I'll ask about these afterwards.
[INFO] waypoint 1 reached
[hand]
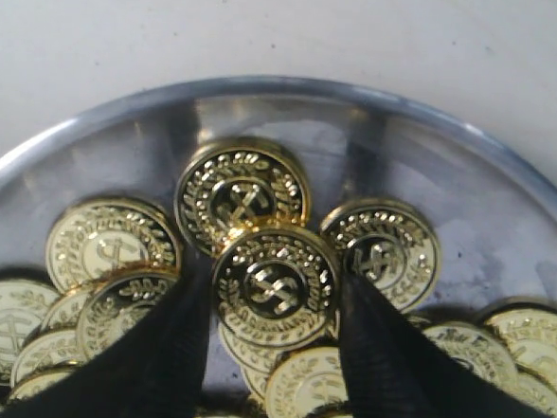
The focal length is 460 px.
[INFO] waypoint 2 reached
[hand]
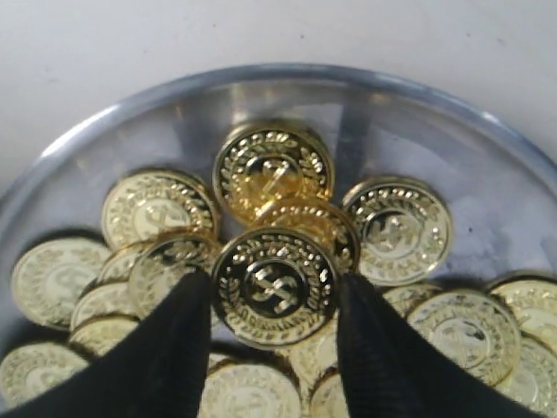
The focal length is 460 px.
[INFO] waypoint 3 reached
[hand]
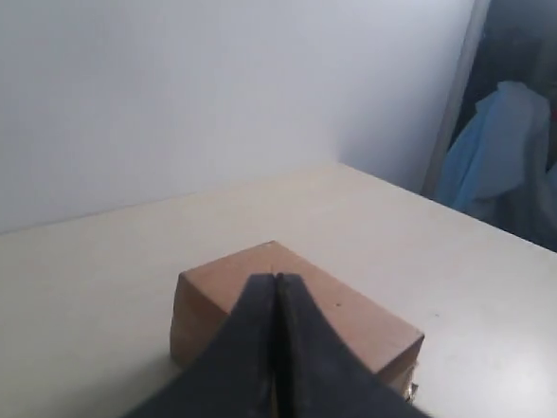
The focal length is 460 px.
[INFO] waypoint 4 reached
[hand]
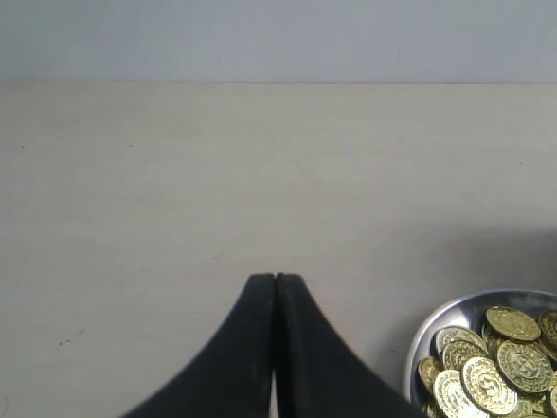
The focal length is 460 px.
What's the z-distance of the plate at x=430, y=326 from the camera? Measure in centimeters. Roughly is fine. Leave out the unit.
31

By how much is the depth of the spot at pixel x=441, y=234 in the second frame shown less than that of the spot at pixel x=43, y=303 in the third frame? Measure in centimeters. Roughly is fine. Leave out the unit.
40

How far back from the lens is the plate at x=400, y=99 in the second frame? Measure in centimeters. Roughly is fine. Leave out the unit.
12

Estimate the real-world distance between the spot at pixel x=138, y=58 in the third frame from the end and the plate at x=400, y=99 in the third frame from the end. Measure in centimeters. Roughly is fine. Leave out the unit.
7

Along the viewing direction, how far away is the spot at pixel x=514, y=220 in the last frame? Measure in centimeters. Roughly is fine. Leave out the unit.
43

